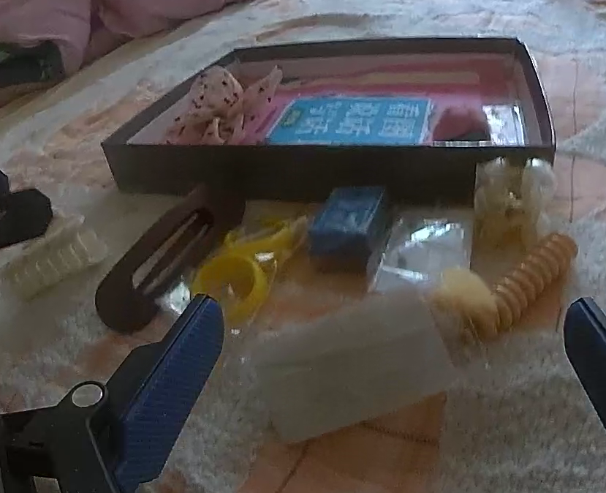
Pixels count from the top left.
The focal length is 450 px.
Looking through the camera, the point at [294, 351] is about 165 millimeters away.
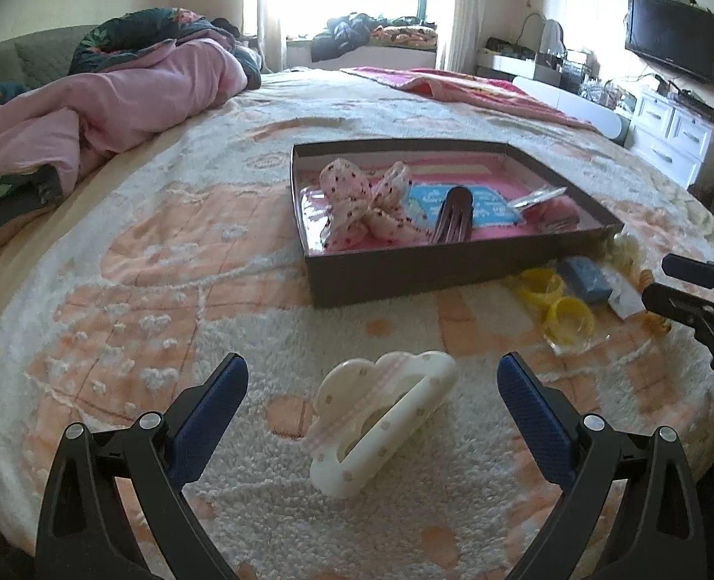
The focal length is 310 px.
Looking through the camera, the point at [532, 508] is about 101 millimeters away.
